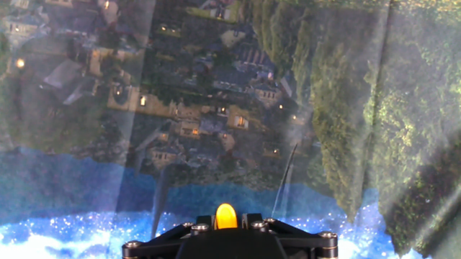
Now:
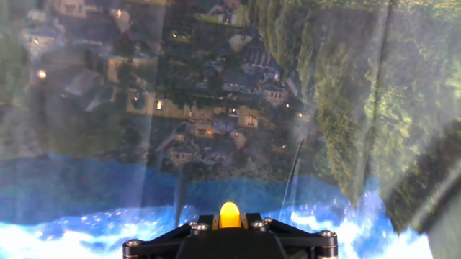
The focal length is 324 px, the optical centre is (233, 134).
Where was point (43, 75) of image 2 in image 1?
[22, 64]
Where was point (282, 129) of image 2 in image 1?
[275, 131]
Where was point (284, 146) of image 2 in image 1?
[276, 150]
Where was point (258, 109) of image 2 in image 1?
[249, 109]
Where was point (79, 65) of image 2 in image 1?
[61, 55]
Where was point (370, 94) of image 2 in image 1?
[369, 98]
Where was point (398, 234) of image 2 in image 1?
[400, 254]
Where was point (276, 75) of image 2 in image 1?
[269, 74]
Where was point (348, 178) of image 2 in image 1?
[344, 188]
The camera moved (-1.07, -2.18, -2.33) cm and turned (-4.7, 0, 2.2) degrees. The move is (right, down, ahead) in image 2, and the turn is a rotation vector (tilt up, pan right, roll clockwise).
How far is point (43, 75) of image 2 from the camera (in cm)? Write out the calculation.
Match in image 1: (22, 64)
Lens distortion: small
With the camera's turn undone = (22, 64) rotated by (4.7, 0, -2.2) degrees = (15, 44)
Disparity in y = 44 − 75 = -31 px
Pixels from centre = 44 − 134 = -90 px
Depth = (focal length × move down − pixels from centre × move ahead) / disparity = (324 × (-2.18) − (-90) × (-2.33)) / (-31) = (-706.32 − 209.7) / (-31) = -916.02 / (-31) = 29.5 cm
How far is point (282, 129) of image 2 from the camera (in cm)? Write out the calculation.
Match in image 1: (275, 131)
Lens distortion: small
With the camera's turn undone = (275, 131) rotated by (4.7, 0, -2.2) degrees = (275, 103)
Disparity in y = 103 − 129 = -26 px
Pixels from centre = 103 − 134 = -31 px
Depth = (focal length × move down − pixels from centre × move ahead) / disparity = (324 × (-2.18) − (-31) × (-2.33)) / (-26) = (-706.32 − 72.23) / (-26) = -778.55 / (-26) = 29.9 cm
